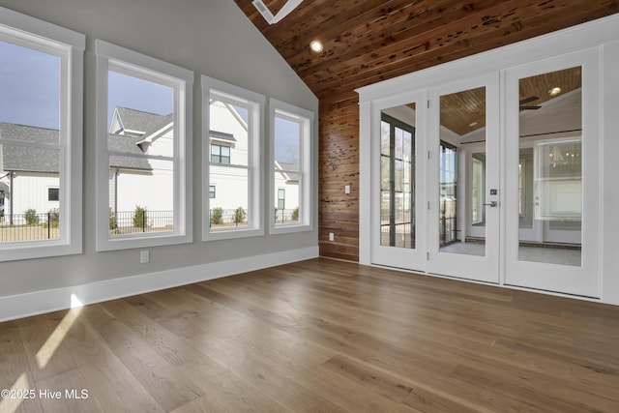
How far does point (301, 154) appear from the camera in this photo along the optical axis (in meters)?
5.24

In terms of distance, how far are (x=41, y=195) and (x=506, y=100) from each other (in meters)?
4.73

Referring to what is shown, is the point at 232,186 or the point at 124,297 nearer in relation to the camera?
the point at 124,297

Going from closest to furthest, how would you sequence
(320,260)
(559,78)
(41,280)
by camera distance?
(41,280) → (559,78) → (320,260)

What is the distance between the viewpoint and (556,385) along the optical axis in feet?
5.44

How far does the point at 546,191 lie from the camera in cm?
338

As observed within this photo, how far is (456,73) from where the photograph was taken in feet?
12.7

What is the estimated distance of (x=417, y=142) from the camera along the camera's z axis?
423 cm

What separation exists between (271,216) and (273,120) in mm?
1391

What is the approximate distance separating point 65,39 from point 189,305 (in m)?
2.58

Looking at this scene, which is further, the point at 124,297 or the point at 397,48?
the point at 397,48

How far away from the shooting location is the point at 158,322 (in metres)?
2.49

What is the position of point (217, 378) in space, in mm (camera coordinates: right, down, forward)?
(-497, 927, 1713)

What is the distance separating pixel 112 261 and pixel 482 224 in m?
4.01

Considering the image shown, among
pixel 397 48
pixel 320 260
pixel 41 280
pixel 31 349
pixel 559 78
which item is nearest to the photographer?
pixel 31 349

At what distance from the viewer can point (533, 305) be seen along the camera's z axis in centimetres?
294

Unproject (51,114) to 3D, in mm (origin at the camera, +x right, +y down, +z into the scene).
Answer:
(-2293, -818, 2830)

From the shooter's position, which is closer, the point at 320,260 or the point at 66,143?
the point at 66,143

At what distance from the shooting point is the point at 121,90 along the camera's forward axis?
322 cm

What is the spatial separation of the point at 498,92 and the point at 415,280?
2348mm

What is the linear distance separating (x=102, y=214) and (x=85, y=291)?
716mm

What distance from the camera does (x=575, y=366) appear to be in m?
1.85

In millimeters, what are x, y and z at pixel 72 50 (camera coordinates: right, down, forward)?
(-2108, -1383, 2824)
